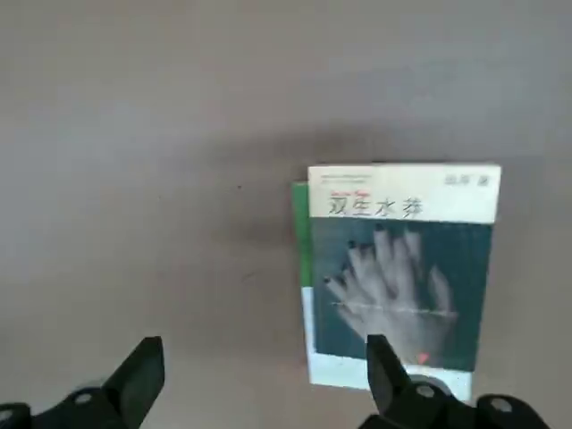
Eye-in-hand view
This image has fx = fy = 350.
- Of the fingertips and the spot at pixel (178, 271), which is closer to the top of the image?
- The spot at pixel (178, 271).
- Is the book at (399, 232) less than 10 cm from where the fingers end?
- No.
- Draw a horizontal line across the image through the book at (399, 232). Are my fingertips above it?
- No.
